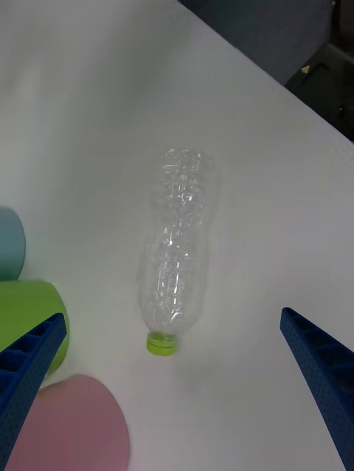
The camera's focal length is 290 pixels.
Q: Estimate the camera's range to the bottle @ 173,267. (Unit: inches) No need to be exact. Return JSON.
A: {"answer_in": 13}
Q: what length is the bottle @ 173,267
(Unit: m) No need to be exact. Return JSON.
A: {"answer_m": 0.22}
